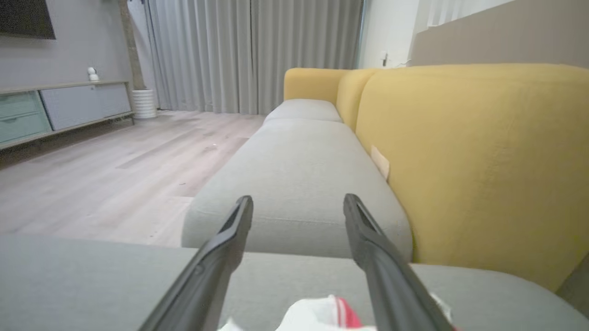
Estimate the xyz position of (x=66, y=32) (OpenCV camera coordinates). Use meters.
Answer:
(-2.215, -1.465, 2.046)

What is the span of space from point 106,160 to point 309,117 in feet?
5.08

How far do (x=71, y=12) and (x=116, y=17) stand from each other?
0.64 m

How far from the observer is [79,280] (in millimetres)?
291

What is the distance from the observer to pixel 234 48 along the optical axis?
3232 mm

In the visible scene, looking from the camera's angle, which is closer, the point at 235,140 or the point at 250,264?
the point at 250,264

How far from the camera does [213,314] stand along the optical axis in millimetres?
68

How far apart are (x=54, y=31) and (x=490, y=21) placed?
10.657 ft

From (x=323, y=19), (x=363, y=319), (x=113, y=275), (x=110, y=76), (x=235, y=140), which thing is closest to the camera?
(x=363, y=319)

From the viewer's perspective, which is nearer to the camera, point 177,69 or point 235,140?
point 235,140

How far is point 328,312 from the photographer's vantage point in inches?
8.67

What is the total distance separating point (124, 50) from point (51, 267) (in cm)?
357.0

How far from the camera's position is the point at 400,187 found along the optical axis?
0.68 meters

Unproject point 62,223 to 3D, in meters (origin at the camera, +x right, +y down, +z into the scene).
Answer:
(-1.058, 0.179, 0.986)

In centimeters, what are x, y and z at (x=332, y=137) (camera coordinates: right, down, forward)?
(17.6, -22.0, 107.0)

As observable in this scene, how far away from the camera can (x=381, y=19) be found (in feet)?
6.93

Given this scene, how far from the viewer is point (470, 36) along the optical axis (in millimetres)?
868

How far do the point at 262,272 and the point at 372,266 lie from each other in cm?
27.9

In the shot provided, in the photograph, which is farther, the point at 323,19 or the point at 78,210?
the point at 323,19

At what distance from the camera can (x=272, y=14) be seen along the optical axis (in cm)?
302.9

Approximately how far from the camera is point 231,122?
2978 mm

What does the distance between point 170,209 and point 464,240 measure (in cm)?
116.5

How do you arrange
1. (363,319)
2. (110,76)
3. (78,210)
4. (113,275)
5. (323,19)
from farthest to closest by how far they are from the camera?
(323,19) → (110,76) → (78,210) → (113,275) → (363,319)
